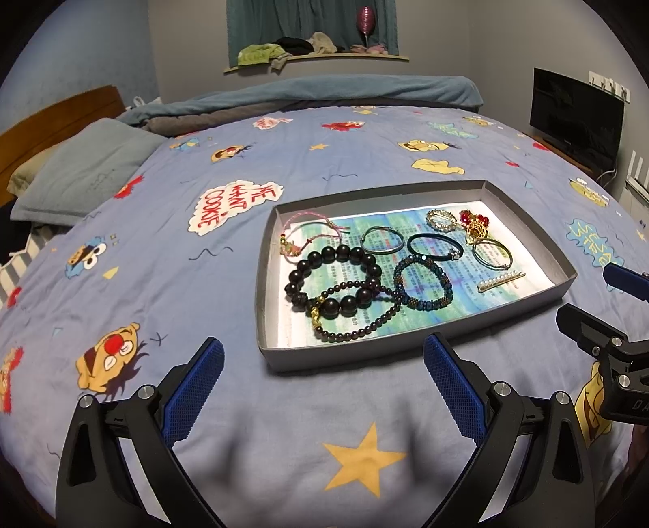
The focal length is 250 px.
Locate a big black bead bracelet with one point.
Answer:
(335, 280)

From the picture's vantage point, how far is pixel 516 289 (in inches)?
7.45

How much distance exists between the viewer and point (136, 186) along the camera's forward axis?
487mm

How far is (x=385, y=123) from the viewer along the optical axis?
0.666m

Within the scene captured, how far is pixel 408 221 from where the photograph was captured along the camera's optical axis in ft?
0.927

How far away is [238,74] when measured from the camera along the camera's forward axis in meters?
1.556

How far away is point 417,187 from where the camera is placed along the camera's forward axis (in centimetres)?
28.6

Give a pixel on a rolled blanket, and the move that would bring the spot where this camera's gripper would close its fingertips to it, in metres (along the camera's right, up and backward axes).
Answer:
(325, 94), offset (0.002, 0.799, -0.776)

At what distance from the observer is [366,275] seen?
0.225 meters

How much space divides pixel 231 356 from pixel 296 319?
6.3 cm

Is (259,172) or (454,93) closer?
(259,172)

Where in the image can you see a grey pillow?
(84, 171)

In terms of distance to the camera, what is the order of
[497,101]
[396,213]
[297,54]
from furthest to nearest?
[297,54] → [497,101] → [396,213]

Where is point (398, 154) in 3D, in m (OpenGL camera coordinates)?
(0.150, 0.231, -0.454)

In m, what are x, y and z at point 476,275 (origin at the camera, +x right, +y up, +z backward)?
(0.147, -0.007, -0.212)

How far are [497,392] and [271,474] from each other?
0.138 metres

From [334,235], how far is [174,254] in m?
0.209

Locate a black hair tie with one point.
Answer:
[434, 246]

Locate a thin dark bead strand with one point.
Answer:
(357, 329)

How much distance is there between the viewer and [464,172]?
0.376 m

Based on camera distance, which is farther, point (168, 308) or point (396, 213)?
point (396, 213)

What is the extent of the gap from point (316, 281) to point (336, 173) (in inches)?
9.54

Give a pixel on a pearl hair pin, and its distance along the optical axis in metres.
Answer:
(501, 280), 0.200 metres
